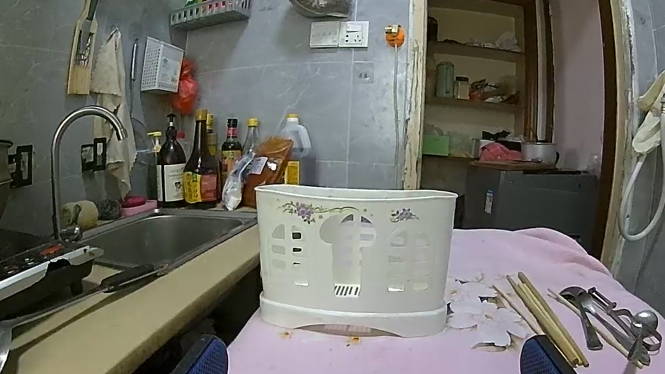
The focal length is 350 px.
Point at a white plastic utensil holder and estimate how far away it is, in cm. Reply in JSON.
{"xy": [354, 262], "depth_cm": 29.7}
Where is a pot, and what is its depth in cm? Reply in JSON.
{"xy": [539, 152], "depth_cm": 154.0}
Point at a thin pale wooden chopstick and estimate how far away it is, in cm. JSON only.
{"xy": [609, 338], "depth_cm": 29.0}
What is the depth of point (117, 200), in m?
0.722
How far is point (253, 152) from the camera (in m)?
0.941
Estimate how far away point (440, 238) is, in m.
0.304
